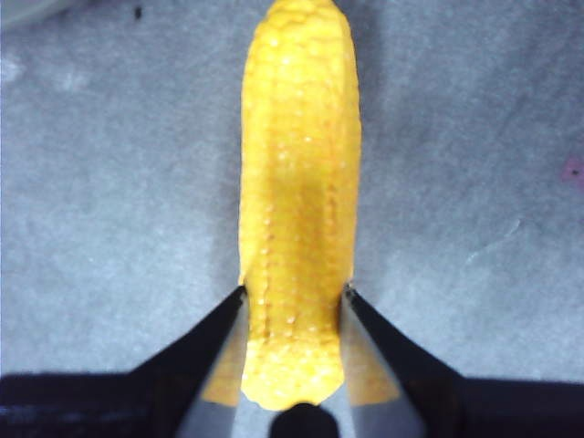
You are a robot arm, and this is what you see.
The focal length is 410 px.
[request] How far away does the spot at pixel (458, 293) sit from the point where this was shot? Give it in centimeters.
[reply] About 15.4 centimeters
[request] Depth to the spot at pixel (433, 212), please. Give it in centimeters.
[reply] About 14.7 centimeters
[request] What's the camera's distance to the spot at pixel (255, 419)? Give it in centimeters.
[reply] About 17.6 centimeters
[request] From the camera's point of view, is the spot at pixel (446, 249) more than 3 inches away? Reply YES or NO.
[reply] YES
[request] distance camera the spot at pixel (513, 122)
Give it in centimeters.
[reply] About 13.8 centimeters
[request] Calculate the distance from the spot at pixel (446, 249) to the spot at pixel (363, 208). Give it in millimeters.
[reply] About 34 millimeters
